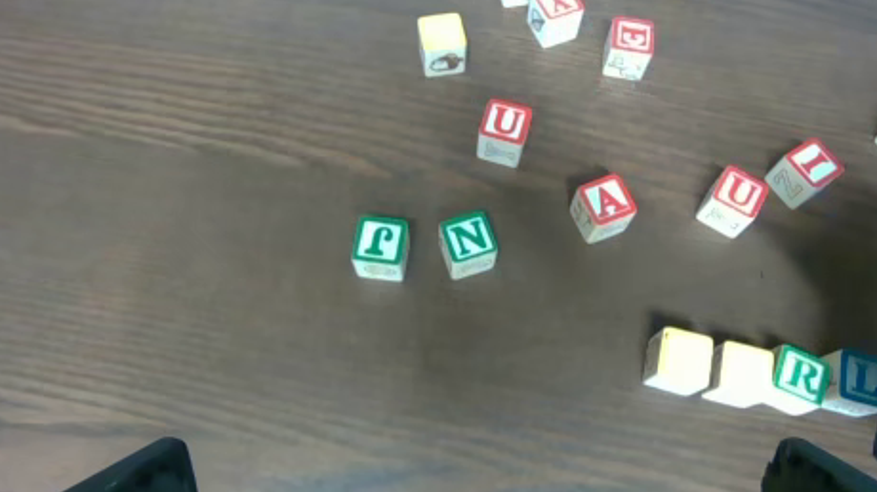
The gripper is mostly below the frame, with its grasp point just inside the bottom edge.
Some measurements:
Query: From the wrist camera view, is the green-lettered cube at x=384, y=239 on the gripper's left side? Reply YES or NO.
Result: YES
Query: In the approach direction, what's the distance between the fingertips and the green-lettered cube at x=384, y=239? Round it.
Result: ~27 centimeters
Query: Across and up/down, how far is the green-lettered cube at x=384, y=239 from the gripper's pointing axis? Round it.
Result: left: 5 centimeters / down: 8 centimeters
